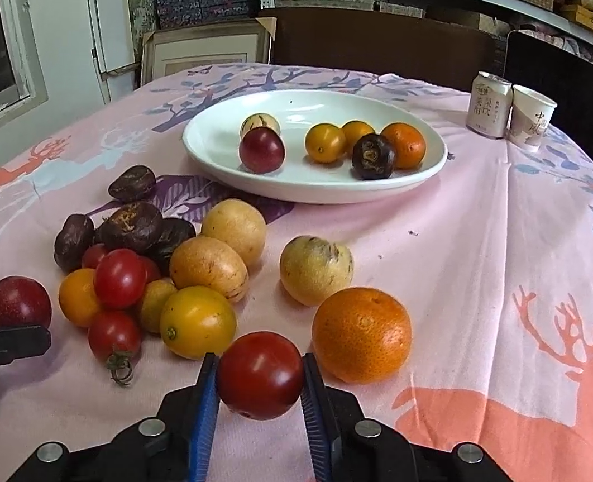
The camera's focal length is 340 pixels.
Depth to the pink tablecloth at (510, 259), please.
roughly 22.6 centimetres

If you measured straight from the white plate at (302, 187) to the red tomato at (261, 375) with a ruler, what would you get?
roughly 15.2 centimetres

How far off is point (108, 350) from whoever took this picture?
roughly 14.6 centimetres

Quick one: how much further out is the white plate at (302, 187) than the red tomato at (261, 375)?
roughly 12.9 centimetres

